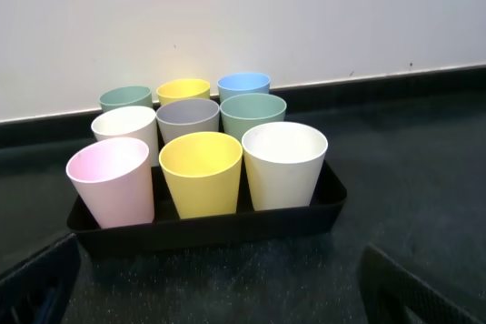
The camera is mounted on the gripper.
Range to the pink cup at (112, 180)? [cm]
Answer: Around 24.9 cm.
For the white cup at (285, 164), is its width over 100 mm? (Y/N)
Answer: N.
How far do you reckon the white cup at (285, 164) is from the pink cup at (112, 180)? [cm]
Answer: Around 14.5 cm.
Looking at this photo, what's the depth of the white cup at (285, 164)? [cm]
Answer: Around 24.2 cm.
